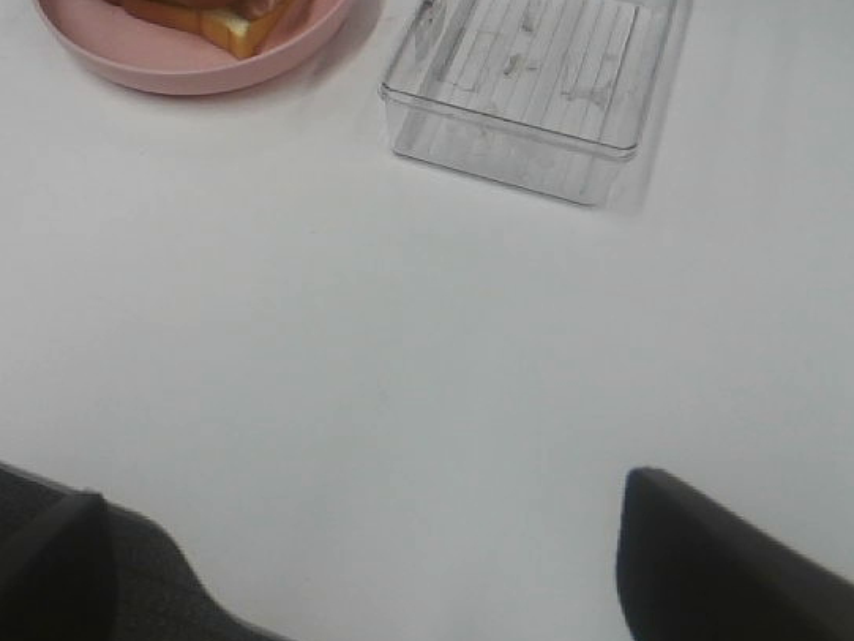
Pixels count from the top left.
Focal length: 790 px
the plate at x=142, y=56 alignment move from the gripper's centerline - 118 mm to the left / 57 mm up.
the sandwich offset from gripper (L/R) - 61 mm to the left.
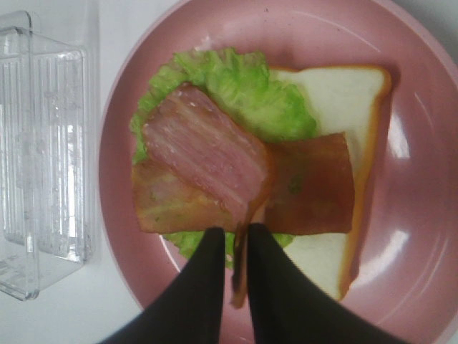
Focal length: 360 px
the plate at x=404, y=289 alignment move from the gripper's centerline - 82 mm to the right / 44 mm down.
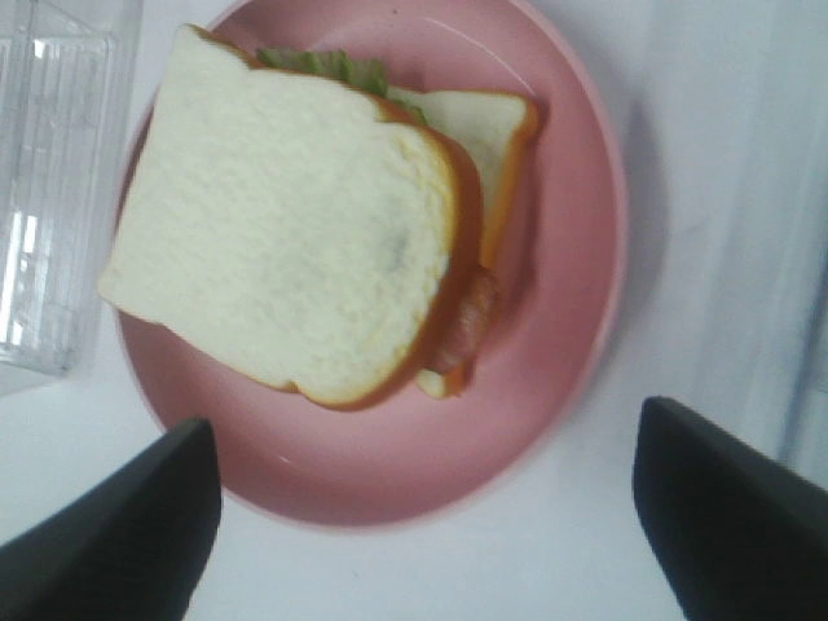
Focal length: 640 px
the sandwich at x=315, y=212 alignment move from the gripper's centerline - 30 mm to the left / 20 mm up.
